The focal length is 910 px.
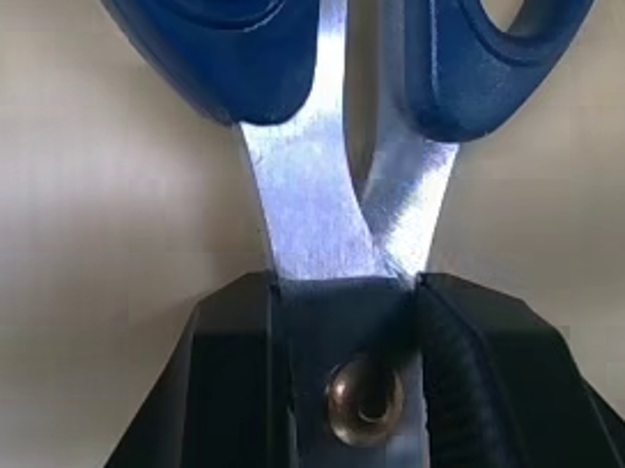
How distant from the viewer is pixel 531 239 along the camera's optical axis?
0.373 feet

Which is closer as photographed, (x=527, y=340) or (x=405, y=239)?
(x=527, y=340)

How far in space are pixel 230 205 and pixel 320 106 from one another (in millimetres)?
17

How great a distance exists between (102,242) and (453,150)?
4.1cm

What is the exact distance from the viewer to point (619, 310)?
115 mm

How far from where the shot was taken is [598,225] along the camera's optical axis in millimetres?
116

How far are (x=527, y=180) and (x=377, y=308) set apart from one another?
30 mm

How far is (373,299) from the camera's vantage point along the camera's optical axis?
3.83 inches

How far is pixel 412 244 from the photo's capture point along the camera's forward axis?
9.9cm

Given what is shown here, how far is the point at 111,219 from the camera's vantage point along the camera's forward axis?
10.3 centimetres

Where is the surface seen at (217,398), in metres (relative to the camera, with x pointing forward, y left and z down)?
(0.071, 0.007, 0.013)

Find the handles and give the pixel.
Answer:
(228, 10)

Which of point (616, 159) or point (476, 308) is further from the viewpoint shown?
point (616, 159)

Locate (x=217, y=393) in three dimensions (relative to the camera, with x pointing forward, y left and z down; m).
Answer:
(0.071, 0.008, 0.013)

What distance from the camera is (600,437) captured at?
2.74 inches

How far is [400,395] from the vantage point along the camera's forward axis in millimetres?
98

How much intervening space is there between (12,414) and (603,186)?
0.08 meters
